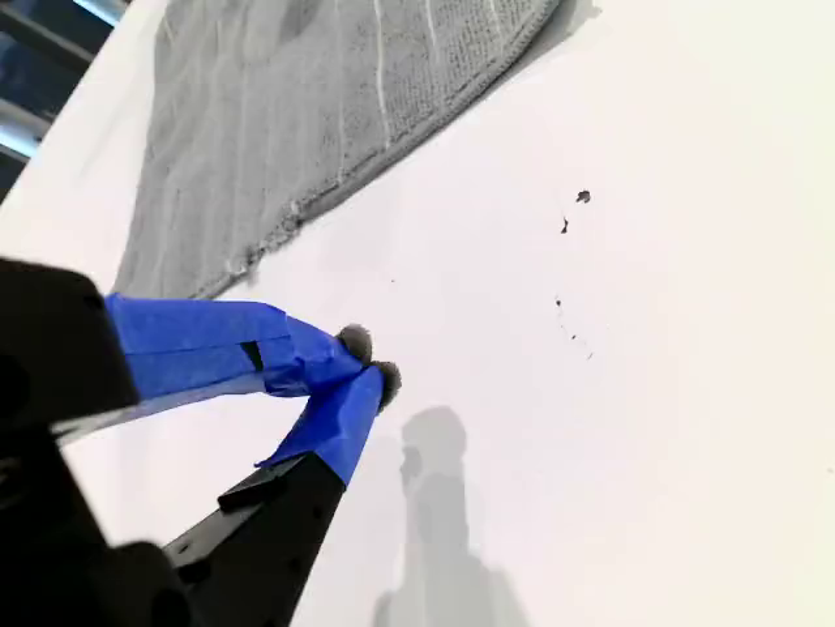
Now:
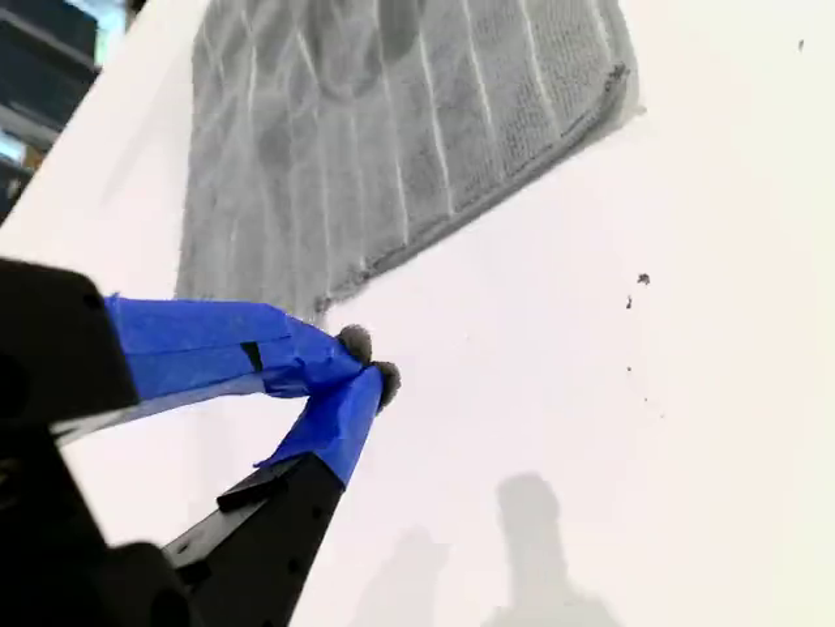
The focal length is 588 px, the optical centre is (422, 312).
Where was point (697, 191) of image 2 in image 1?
[649, 89]
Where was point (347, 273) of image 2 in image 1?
[280, 219]
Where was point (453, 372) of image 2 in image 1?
[376, 320]
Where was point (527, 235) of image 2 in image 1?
[464, 162]
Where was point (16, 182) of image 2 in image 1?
hidden
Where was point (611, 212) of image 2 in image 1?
[554, 125]
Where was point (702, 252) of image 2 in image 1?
[651, 158]
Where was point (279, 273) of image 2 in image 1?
[217, 228]
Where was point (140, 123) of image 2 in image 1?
[116, 97]
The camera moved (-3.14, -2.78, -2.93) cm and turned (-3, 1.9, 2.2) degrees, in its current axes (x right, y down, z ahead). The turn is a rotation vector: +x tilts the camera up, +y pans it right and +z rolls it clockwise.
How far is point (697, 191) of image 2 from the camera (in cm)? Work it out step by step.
In image 1: (649, 89)
Lens distortion: small
With the camera's turn undone = (649, 89) rotated by (3, -1.9, -2.2) degrees = (622, 48)
Shift in y = 48 - 191 = -143 px
Pixels from centre = 48 - 312 = -264 px
Depth = (focal length * move down - pixels from centre * move ahead) / shift = (588 * (-2.78) - (-264) * (-2.93)) / (-143) = (-1634.64 - 773.52) / (-143) = -2408.16 / (-143) = 16.8 cm
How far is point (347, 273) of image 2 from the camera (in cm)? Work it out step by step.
In image 1: (280, 219)
Lens distortion: small
With the camera's turn undone = (280, 219) rotated by (3, -1.9, -2.2) degrees = (254, 192)
Shift in x = 254 - 347 = -93 px
Pixels from centre = 254 - 422 = -168 px
Depth = (focal length * move right - pixels from centre * move ahead) / shift = (588 * (-3.14) - (-168) * (-2.93)) / (-93) = (-1846.32 - 492.24) / (-93) = -2338.56 / (-93) = 25.1 cm
